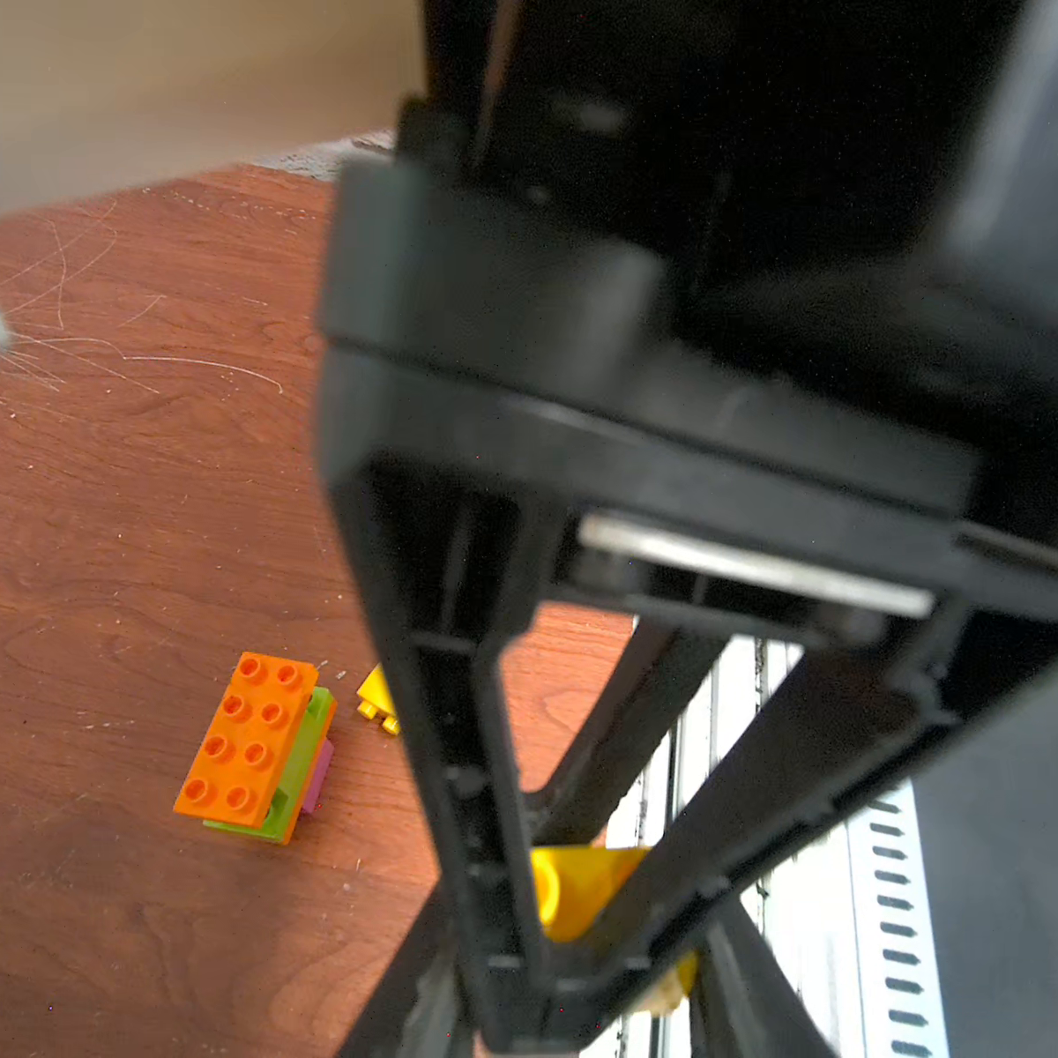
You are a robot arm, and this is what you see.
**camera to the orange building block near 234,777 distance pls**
Approx. 23.7 centimetres

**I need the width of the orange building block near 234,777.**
Approx. 3.4 centimetres

